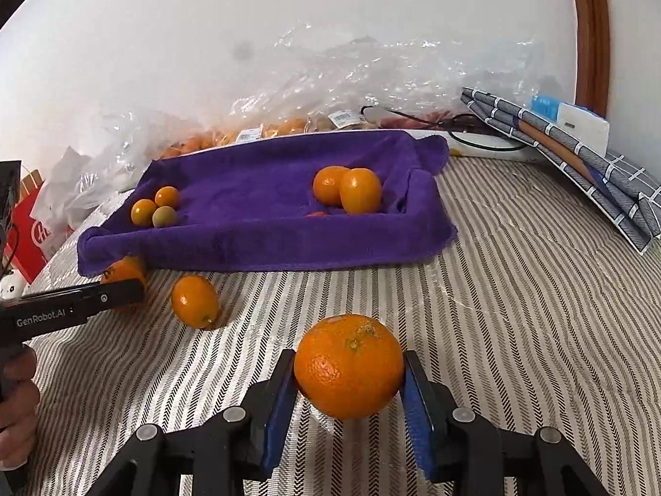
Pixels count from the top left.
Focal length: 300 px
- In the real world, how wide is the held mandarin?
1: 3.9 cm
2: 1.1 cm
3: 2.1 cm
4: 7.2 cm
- 1
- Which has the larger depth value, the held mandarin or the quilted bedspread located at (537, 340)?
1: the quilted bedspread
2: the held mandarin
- 1
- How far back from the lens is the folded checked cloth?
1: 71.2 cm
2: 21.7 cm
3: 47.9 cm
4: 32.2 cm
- 2
